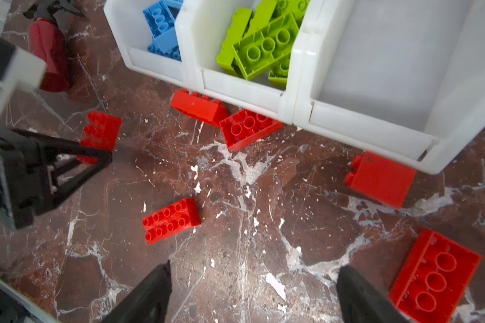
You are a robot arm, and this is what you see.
If the arms must not cross, with one working from the image's left and the other from its right, which object goes to the left arm, the blue bricks located at <163, 24> or the green bricks located at <263, 44>?
Answer:
the blue bricks
A gripper sweeps horizontally across the image from the right edge to the left edge. Which does it pass first, the green bricks located at <263, 44> or the loose red bricks located at <171, 221>?
Answer:
the green bricks
A card covers exactly one half of the image, left or right. Which half must it be if the blue bricks located at <163, 24> is hidden?
Answer:
left
